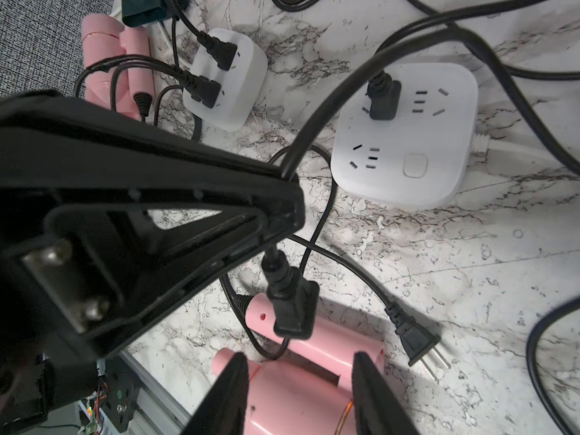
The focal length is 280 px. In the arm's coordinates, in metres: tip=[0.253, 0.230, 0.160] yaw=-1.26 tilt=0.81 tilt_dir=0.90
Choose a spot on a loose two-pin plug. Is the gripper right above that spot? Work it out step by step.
Loose two-pin plug: at (414, 342)
Going straight down, the gripper lands at: (393, 314)
Offset right in the picture: about 0.015 m
Offset up in the picture: about -0.016 m
Picture right, in the arm's axes = (cos(yaw), sin(yaw)) = (cos(-1.26), sin(-1.26)) = (0.306, -0.952)
Picture up, in the arm's axes = (-sin(yaw), cos(yaw)) = (0.952, 0.306)
Move = offset right * picture right + offset up * picture up = 0.015 * (0.306, -0.952) + (-0.016) * (0.952, 0.306) = (-0.011, -0.019) m
Goal = tip + move = (0.253, 0.230) + (-0.011, -0.019) = (0.242, 0.211) m
Distance to move = sqrt((-0.011)^2 + (-0.019)^2) = 0.022 m
Lined up (within 0.02 m)? 0.022 >= 0.02, so no
